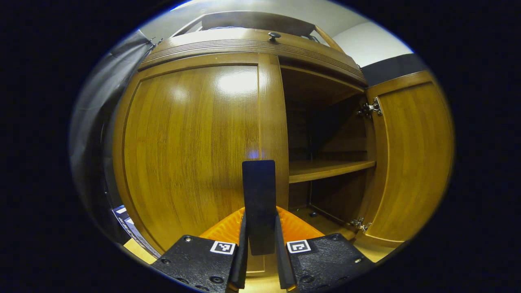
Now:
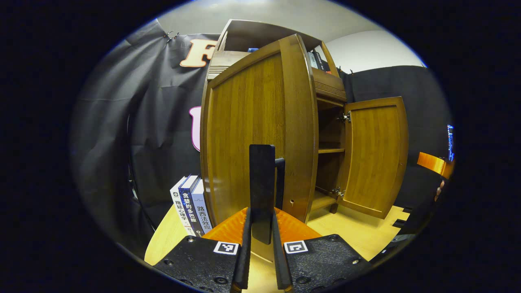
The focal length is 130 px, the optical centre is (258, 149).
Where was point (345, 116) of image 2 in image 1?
[371, 106]
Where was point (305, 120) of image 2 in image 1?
moved
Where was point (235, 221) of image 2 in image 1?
on the gripper
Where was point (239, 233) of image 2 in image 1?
on the gripper
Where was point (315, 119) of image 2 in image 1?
moved
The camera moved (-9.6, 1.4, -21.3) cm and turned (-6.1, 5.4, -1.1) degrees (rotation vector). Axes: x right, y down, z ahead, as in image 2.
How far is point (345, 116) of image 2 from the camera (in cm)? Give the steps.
Same point in image 1: (371, 106)
Lens distortion: too large to triangulate
Depth ~ 44.8 cm
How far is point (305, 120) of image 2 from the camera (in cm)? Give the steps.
Same point in image 1: it moved, so can't triangulate
Depth ~ 12.3 cm
